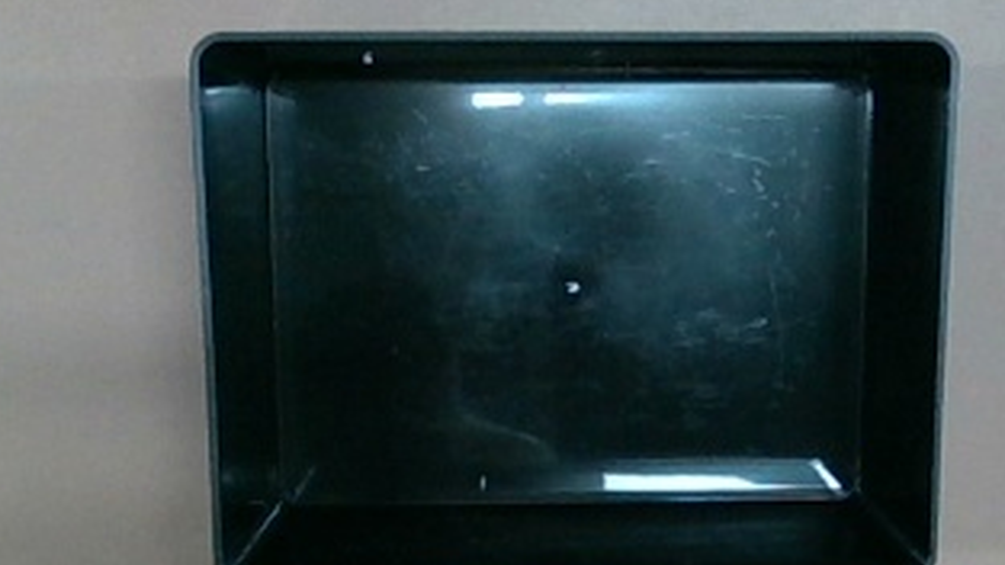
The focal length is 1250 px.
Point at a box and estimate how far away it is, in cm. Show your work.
Pixel: (576, 547)
Endpoints: (207, 312), (942, 312)
Size in the image = 942 - 207 = 735 px
True size ~ 33.0 cm
Depth = focal length * true size / size in the image = 1250 * 33.0 / 735 = 56.1 cm
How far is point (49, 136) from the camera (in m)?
0.618
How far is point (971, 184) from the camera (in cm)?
63.1
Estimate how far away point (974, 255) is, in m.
0.637
